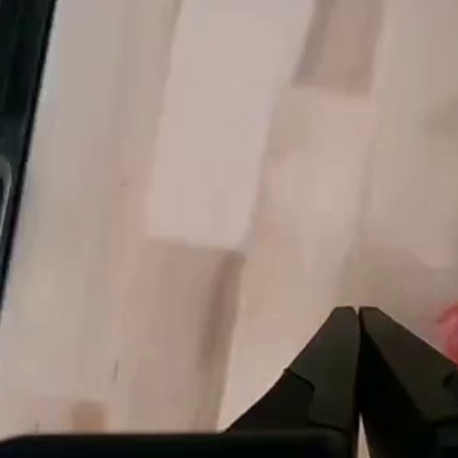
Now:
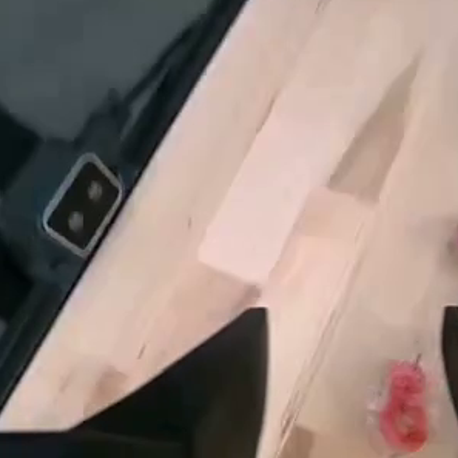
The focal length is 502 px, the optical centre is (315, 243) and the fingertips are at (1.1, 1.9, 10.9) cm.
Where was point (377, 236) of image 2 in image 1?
[382, 142]
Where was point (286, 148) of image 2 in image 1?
[222, 35]
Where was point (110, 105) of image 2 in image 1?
out of view
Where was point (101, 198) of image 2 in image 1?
out of view
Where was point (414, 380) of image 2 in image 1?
out of view
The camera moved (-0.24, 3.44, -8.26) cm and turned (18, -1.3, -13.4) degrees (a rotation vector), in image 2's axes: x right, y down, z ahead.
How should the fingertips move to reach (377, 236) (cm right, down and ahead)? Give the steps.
Match in image 1: (382, 142)
Lens distortion: small
With the camera's turn undone = (382, 142) rotated by (-18, 1.3, 13.4) degrees = (396, 319)
Parallax in y = 319 - 236 = 83 px
Pixels from centre = 319 - 243 = 76 px
Depth = (focal length * move down - pixels from centre * move ahead) / parallax = (502 * 3.44 - 76 * (-8.26)) / 83 = (1726.88 - (-627.76)) / 83 = 2354.64 / 83 = 28.4 cm
Right of the camera = (x - centre x) * depth / focal length = (377 - 315) * 28.4 / 502 = 3.5 cm
Down from the camera = (y - centre y) * depth / focal length = (236 - 243) * 28.4 / 502 = -0.4 cm
From the fingertips = (right, down, depth) - fingertips = (3.5, -0.4, 28.4) - (1.1, 1.9, 10.9) = (2.4, -2.3, 17.5) cm
Between the fingers? no
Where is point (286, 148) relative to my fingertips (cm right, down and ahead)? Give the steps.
Match in image 1: (222, 35)
Lens distortion: small
With the camera's turn undone = (222, 35) rotated by (-18, 1.3, 13.4) degrees = (270, 190)
Parallax in y = 190 - 148 = 42 px
Pixels from centre = 190 - 243 = -53 px
Depth = (focal length * move down - pixels from centre * move ahead) / parallax = (502 * 3.44 - (-53) * (-8.26)) / 42 = (1726.88 - 437.78) / 42 = 1289.1 / 42 = 30.7 cm
Right of the camera = (x - centre x) * depth / focal length = (286 - 315) * 30.7 / 502 = -1.8 cm
Down from the camera = (y - centre y) * depth / focal length = (148 - 243) * 30.7 / 502 = -5.8 cm
From the fingertips = (right, down, depth) - fingertips = (-1.8, -5.8, 30.7) - (1.1, 1.9, 10.9) = (-2.9, -7.7, 19.8) cm
Between the fingers? no
